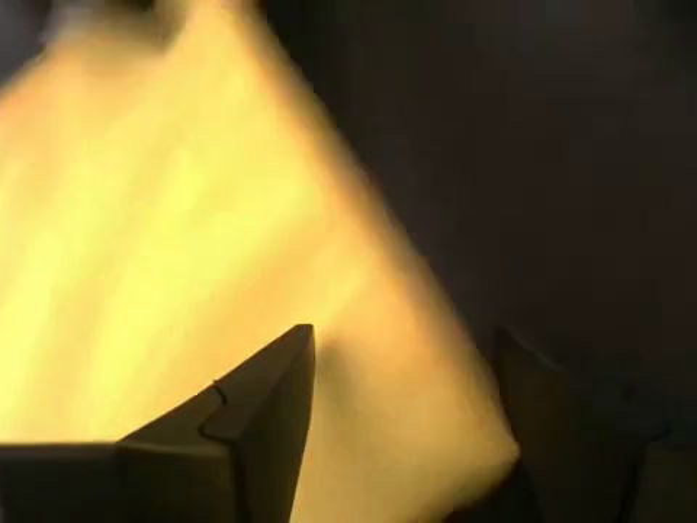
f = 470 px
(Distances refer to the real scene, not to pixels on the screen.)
pixel (429, 25)–pixel (511, 279) distance: 3.4 inches
pixel (173, 95)–pixel (436, 196) distance: 4.1 inches
pixel (440, 143)–pixel (325, 410) distance: 3.1 inches
